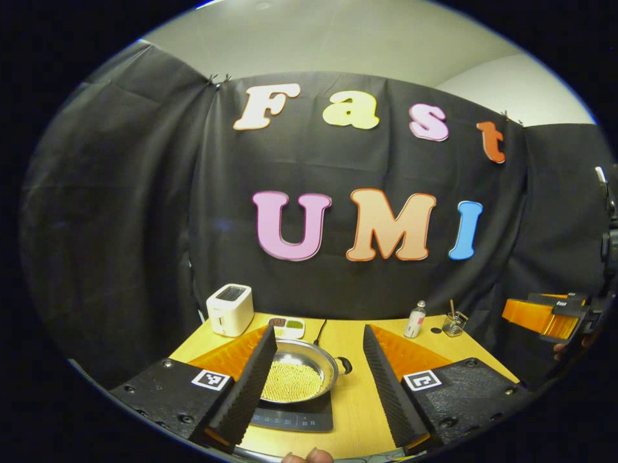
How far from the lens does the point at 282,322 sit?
30.06 inches

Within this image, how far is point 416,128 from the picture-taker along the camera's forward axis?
0.647 m

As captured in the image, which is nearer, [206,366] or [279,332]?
[206,366]

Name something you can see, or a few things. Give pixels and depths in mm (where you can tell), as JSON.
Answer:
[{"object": "toaster", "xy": [230, 310], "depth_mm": 606}, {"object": "bottle", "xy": [414, 319], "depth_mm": 619}, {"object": "pot", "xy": [298, 376], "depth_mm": 424}, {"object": "divided dish", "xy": [288, 327], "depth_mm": 727}, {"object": "tabletop", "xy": [359, 399]}, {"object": "glass", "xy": [453, 324]}]

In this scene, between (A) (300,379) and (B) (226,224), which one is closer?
(A) (300,379)

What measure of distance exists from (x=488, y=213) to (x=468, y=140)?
15.06 inches

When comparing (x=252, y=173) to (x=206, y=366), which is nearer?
(x=206, y=366)

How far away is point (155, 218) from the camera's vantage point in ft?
2.105

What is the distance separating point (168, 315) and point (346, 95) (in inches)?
52.21

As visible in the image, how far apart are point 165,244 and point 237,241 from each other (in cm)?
32.3

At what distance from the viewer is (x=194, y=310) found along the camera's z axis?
2.818ft

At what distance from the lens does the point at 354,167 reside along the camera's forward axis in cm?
71.2

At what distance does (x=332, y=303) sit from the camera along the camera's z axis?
817mm

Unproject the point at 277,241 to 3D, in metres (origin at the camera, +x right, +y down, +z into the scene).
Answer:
(-0.123, 0.044, 0.799)

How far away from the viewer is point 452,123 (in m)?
0.609

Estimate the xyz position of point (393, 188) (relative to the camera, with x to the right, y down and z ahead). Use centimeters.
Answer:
(31.1, -18.4, 69.9)

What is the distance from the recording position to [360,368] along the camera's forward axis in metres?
0.502

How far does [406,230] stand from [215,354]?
0.754 metres
